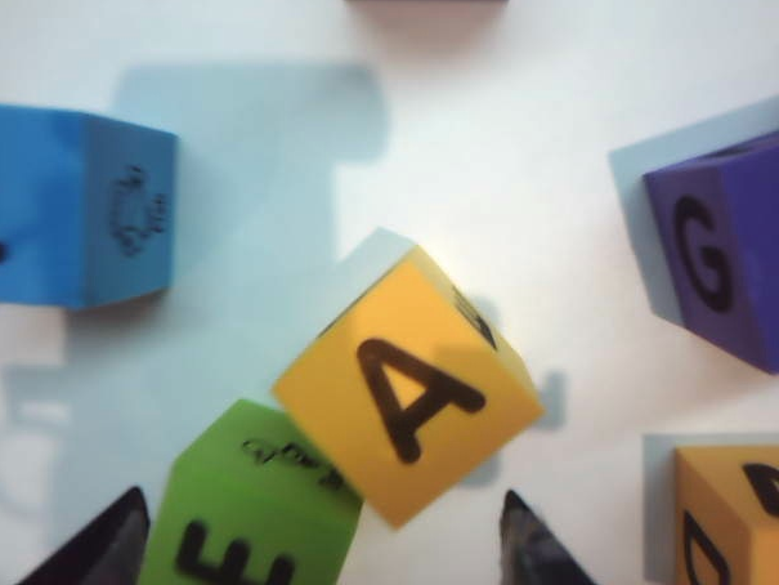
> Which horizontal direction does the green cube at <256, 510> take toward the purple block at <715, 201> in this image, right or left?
right
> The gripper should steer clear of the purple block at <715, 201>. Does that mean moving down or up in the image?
down
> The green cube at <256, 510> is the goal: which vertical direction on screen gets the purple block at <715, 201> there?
down
